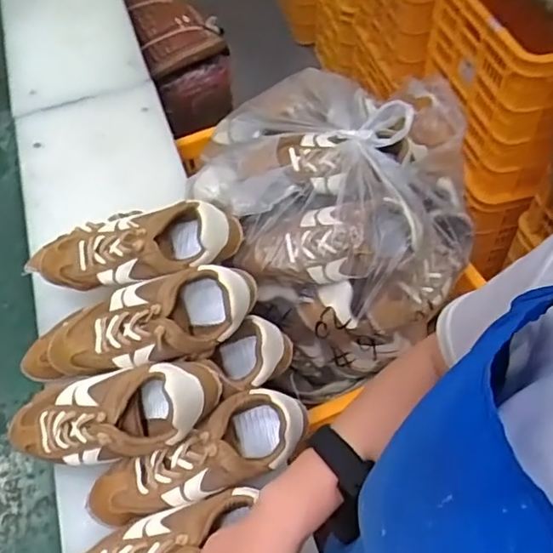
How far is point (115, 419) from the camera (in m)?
0.57
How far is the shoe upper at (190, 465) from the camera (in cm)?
59.5
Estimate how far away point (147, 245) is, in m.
0.64
